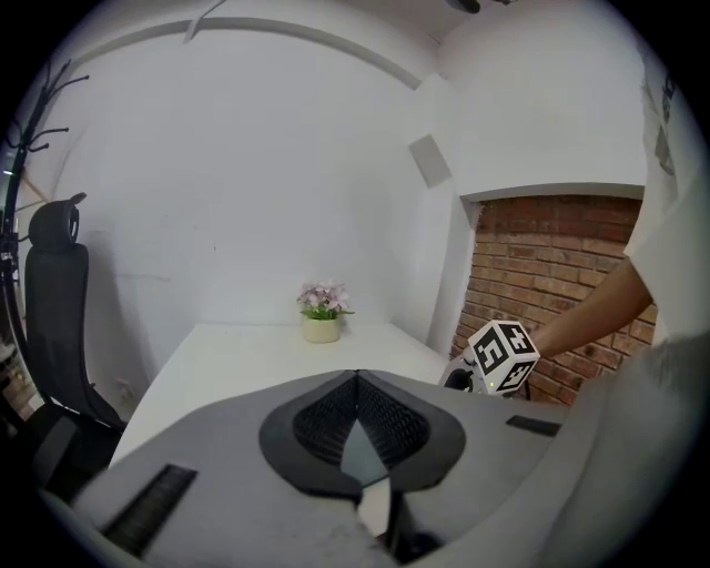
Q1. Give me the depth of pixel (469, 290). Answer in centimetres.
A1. 76.6 cm

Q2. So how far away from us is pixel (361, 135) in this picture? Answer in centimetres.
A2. 58.9 cm

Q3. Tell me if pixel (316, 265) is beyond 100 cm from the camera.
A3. no

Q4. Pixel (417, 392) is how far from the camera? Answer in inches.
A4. 2.8 in

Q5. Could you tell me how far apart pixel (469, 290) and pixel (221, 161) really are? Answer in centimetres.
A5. 119.3 cm

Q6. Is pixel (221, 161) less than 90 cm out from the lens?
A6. yes

